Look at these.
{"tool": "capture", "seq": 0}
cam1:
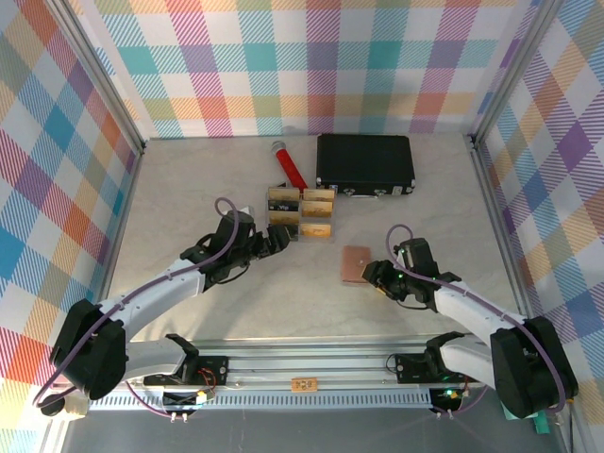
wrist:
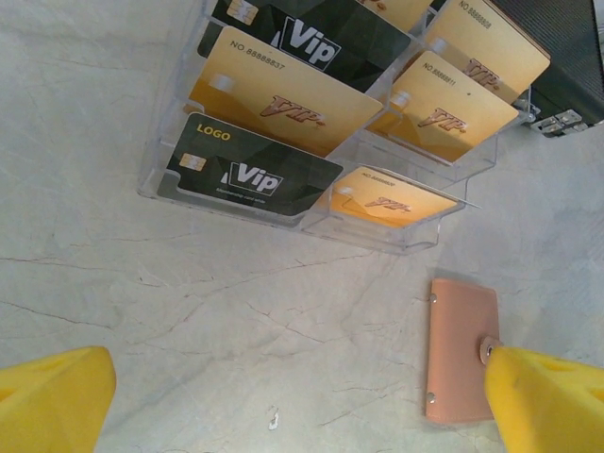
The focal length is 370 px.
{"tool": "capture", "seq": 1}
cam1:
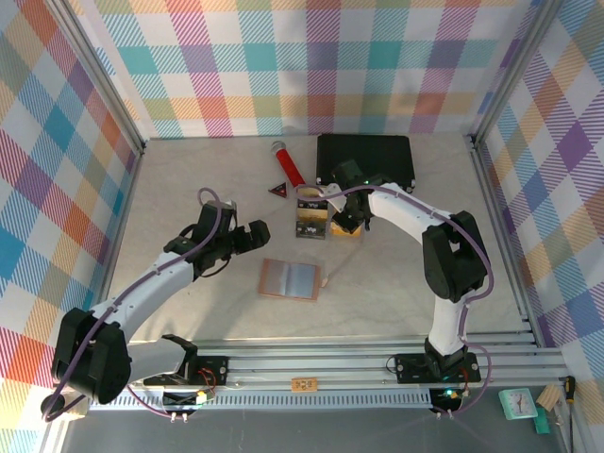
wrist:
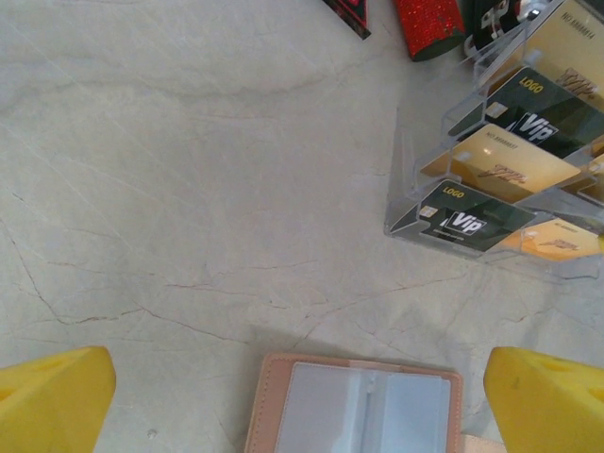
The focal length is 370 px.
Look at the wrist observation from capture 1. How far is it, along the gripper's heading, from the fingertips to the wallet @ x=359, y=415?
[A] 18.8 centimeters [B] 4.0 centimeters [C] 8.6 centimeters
[C]
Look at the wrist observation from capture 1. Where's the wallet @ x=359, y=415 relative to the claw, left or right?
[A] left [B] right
[B]
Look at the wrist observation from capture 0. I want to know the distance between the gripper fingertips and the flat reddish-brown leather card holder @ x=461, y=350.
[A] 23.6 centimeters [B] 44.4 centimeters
[A]
